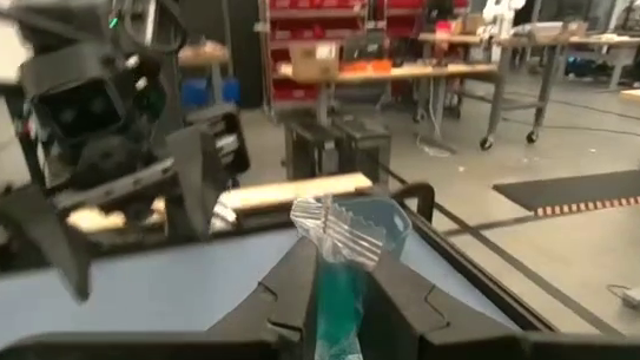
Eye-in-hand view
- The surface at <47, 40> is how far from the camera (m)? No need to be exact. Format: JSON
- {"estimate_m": 0.24}
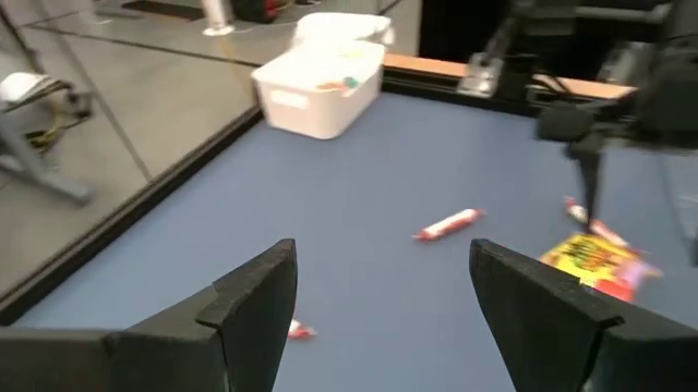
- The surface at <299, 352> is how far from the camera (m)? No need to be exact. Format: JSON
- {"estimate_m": 0.29}
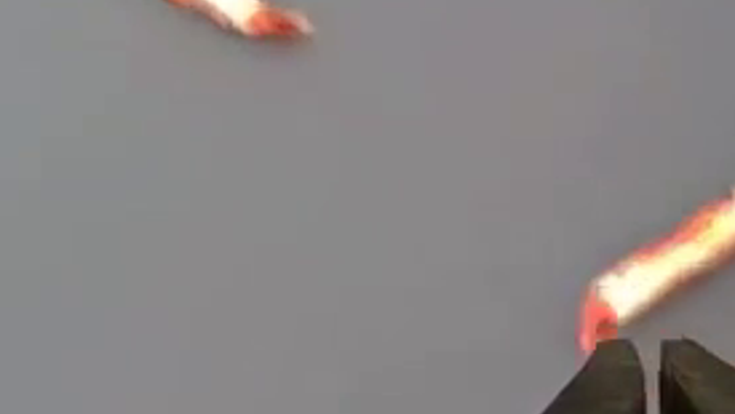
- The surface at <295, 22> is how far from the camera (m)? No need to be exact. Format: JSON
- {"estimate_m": 0.29}
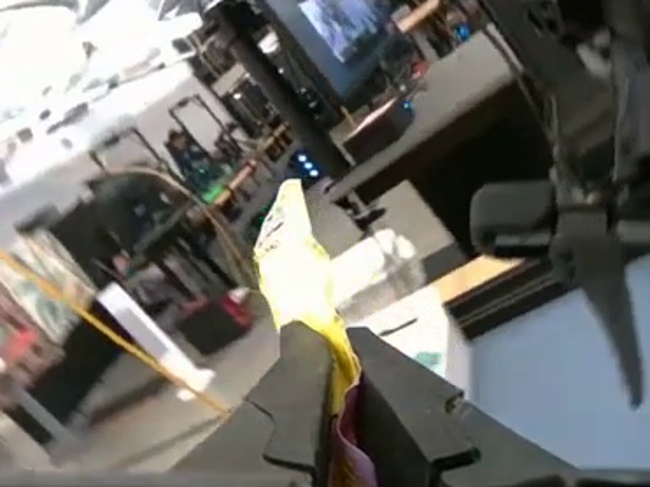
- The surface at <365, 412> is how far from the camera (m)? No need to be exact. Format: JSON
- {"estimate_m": 0.08}
